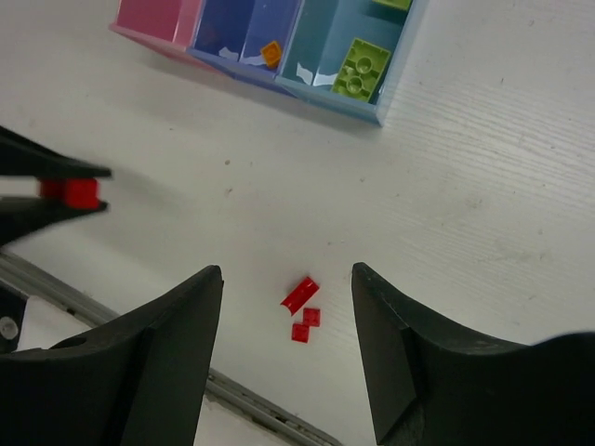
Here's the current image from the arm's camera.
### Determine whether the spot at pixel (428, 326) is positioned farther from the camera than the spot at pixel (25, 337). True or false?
false

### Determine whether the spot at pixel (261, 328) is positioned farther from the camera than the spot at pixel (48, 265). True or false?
false

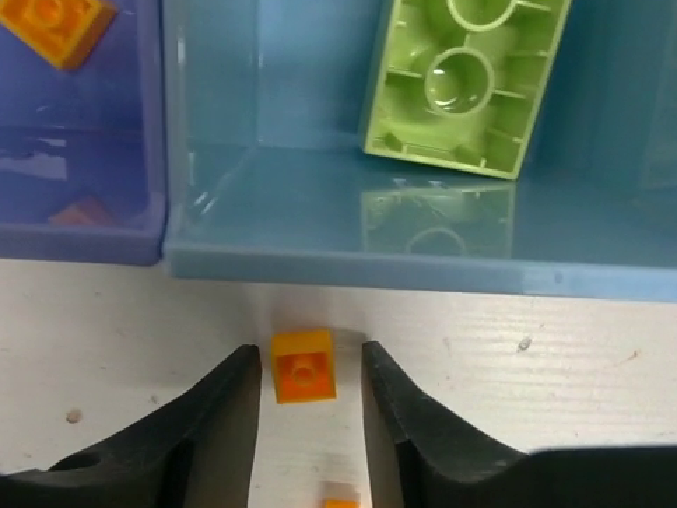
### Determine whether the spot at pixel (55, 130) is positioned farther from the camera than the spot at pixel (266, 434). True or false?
false

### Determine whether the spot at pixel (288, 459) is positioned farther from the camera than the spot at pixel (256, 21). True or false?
true

